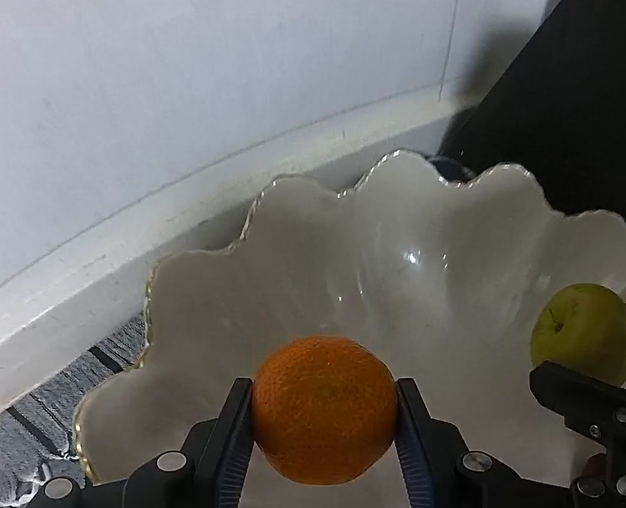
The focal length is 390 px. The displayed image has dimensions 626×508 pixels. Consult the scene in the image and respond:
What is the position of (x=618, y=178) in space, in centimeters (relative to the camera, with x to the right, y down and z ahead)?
(16.1, -4.4, 16.0)

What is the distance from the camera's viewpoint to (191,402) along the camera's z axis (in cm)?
13.5

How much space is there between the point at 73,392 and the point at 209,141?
0.149 m

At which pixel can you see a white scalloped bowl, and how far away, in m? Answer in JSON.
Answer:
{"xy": [265, 262], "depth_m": 0.166}

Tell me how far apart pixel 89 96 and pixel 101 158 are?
32 millimetres

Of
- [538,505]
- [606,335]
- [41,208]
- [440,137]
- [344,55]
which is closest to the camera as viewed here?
[538,505]

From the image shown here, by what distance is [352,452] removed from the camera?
93 mm

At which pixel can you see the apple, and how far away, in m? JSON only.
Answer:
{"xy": [584, 333], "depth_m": 0.120}

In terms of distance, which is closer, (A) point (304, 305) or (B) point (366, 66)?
(A) point (304, 305)

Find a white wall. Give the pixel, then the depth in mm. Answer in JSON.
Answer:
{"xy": [137, 45], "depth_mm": 133}

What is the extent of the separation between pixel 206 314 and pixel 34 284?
101mm

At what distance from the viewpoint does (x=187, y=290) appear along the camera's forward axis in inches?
5.69

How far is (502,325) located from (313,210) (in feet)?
0.376

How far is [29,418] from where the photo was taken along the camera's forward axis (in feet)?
0.525

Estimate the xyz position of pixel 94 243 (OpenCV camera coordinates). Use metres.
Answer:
(-0.110, -0.007, 0.177)

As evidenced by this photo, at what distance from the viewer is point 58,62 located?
115 millimetres

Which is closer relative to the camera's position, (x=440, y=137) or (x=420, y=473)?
(x=420, y=473)

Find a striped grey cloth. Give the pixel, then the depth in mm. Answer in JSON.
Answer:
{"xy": [9, 461], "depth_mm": 144}

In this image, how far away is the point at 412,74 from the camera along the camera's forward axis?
0.244 m

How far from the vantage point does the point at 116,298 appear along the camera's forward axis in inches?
7.41

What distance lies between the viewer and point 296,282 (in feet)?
0.570
